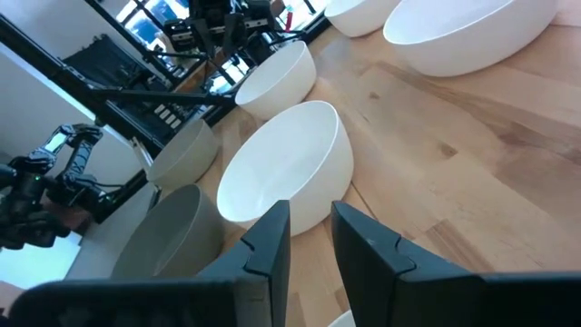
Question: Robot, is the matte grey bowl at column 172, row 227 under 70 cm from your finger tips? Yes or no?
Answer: Yes.

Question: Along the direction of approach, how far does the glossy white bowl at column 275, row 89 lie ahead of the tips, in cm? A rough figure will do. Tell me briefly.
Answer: 38 cm ahead.

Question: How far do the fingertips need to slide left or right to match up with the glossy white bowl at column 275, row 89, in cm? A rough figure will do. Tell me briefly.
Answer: Estimate: 3 cm to the left.

